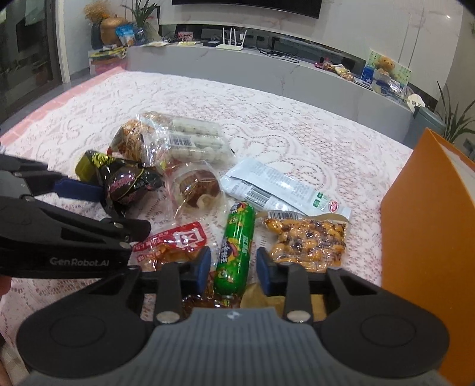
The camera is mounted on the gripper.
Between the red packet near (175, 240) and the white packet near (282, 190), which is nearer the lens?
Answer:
The red packet
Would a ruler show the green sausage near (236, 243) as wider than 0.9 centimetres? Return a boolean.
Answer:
True
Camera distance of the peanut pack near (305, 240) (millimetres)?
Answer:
Approximately 165 millimetres
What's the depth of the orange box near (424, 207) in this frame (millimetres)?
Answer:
Approximately 136 millimetres
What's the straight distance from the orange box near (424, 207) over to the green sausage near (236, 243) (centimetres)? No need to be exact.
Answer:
Approximately 16 centimetres
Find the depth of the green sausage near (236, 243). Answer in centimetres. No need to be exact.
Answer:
Approximately 16 centimetres
